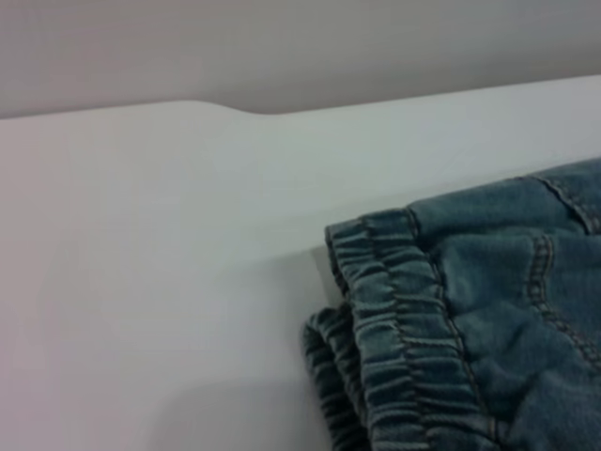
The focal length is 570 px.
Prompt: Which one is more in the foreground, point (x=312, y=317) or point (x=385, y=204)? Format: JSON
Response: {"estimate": "point (x=312, y=317)"}

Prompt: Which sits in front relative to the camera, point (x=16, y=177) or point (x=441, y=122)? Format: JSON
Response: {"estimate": "point (x=16, y=177)"}

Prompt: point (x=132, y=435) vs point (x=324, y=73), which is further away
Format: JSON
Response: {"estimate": "point (x=324, y=73)"}

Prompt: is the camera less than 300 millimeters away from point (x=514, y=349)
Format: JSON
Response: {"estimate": true}

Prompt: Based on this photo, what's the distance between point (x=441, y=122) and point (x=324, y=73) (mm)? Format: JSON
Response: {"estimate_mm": 82}

